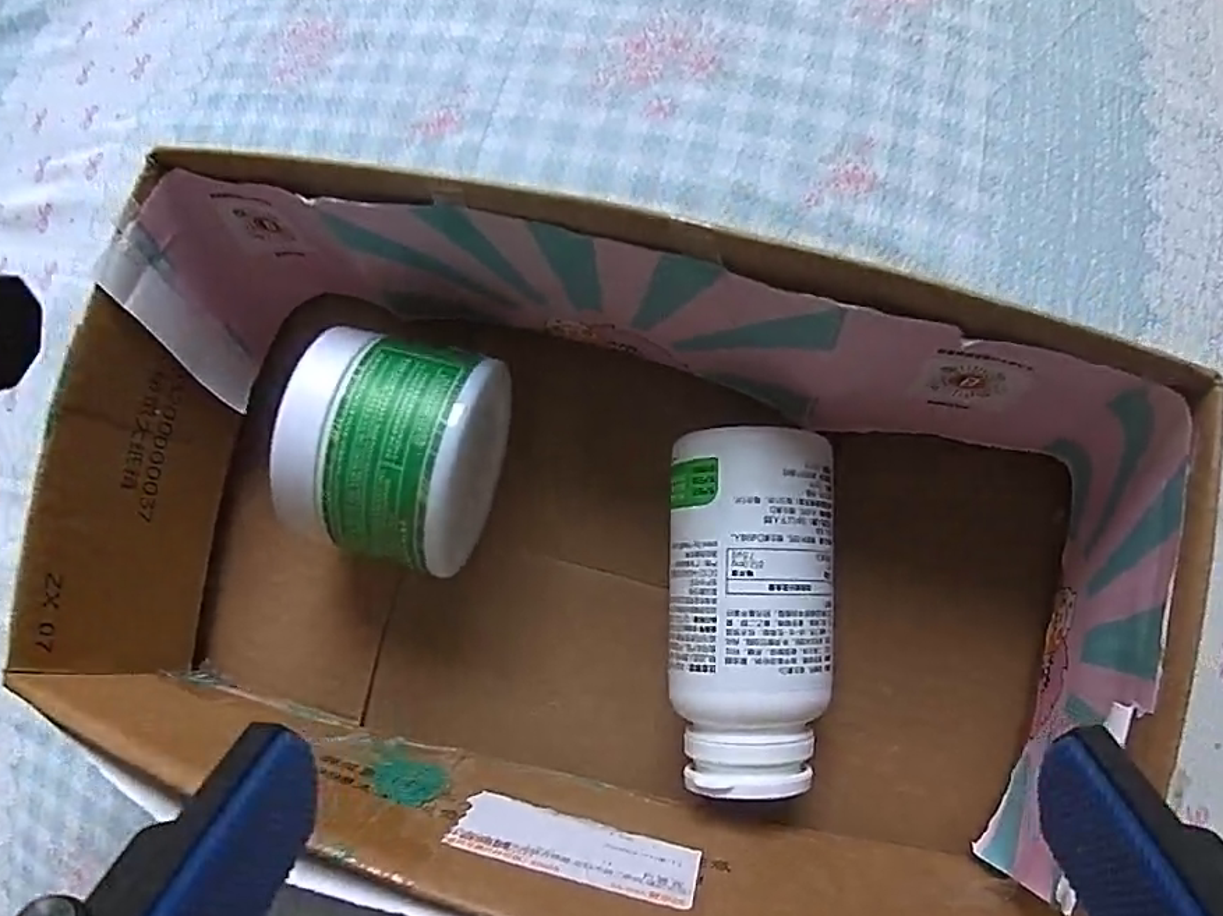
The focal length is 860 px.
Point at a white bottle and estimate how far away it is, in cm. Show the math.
Position in the image: (752, 491)
Edges: (751, 427), (751, 799)
Apparent span = 799 - 427 = 372 px
Real span ~ 10.7 cm
Distance = focal length * real span / apparent span = 860 * 10.7 / 372 = 24.7 cm
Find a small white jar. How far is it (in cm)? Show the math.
Position in the image: (388, 448)
Edges: (358, 555), (414, 344)
Apparent span = sqrt((414 - 358)**2 + (555 - 344)**2) = 218 px
Real span ~ 6.3 cm
Distance = focal length * real span / apparent span = 860 * 6.3 / 218 = 24.9 cm
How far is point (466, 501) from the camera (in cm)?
24.8
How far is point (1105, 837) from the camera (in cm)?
9.1
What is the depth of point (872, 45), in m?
0.302
